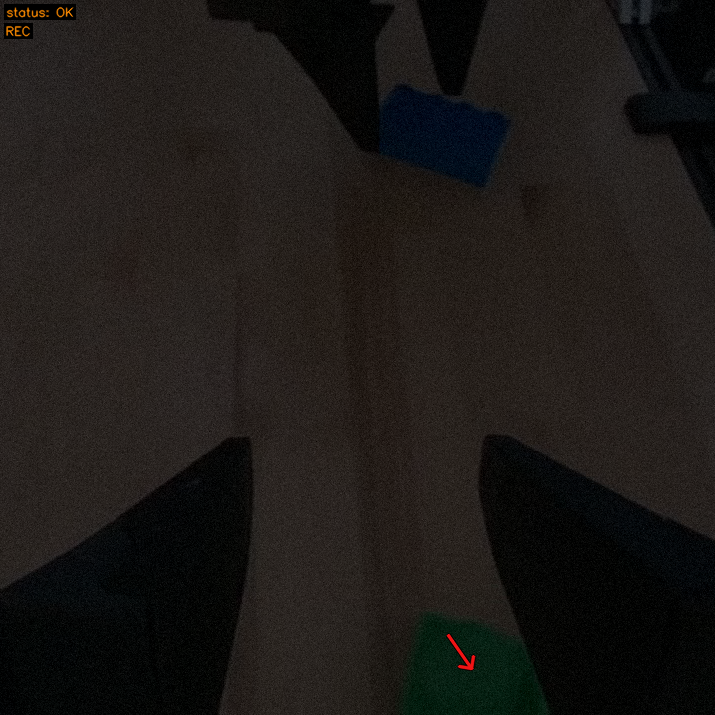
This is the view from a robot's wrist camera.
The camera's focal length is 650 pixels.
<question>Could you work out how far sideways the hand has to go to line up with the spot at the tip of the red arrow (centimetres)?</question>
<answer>right 3.5 centimeters</answer>
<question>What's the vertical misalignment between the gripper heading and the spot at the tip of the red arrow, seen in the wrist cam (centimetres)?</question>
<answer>down 8.3 centimeters</answer>
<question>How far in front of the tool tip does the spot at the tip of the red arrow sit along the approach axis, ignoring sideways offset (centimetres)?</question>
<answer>4.0 centimeters</answer>
